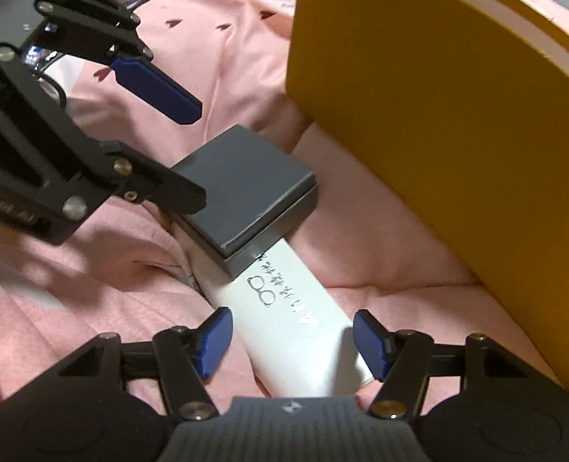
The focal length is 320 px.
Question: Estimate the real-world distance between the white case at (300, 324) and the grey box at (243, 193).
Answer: 7 centimetres

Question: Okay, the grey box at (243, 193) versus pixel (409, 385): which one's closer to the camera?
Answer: pixel (409, 385)

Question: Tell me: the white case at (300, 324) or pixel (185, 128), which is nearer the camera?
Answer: the white case at (300, 324)

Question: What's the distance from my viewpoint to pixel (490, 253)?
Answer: 14 centimetres

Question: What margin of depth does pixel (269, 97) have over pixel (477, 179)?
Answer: 8 centimetres

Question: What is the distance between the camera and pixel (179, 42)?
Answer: 20 centimetres

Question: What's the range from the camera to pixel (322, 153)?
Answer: 21 centimetres

